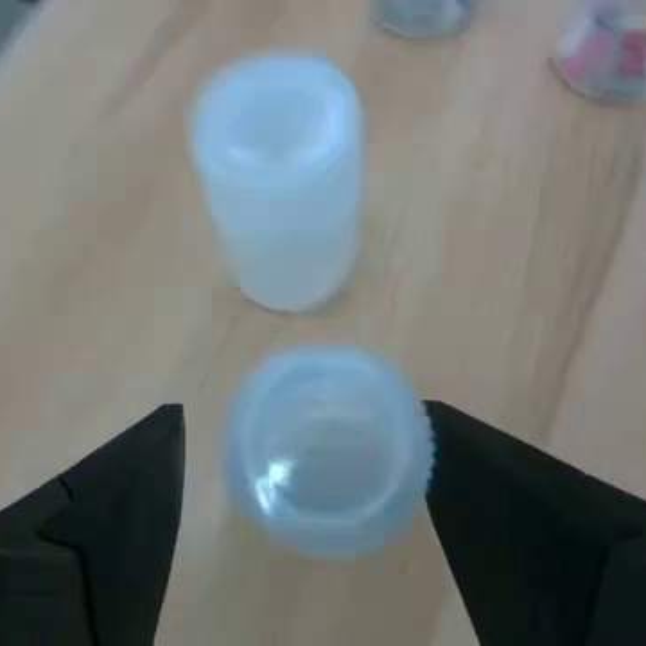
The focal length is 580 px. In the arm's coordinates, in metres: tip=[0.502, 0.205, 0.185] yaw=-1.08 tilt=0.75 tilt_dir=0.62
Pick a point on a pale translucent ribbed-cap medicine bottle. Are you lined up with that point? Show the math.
Pale translucent ribbed-cap medicine bottle: at (279, 122)
Going straight down, the gripper lands at: (299, 430)
Error right in the picture ≈ 0.000 m
Error up in the picture ≈ 0.050 m
Picture right, in the arm's axes = (cos(yaw), sin(yaw)) = (cos(-1.08), sin(-1.08)) = (0.471, -0.882)
Picture up, in the arm's axes = (-sin(yaw), cos(yaw)) = (0.882, 0.471)
Move = error right × picture right + error up × picture up = 0.000 × (0.471, -0.882) + 0.050 × (0.882, 0.471) = (0.044, 0.024) m
Target = tip + move = (0.502, 0.205) + (0.044, 0.024) = (0.546, 0.229) m
Distance to move = √(0.044² + 0.024²) = 0.050 m
Lined up (within 0.02 m)? 0.050 ≥ 0.02, so no
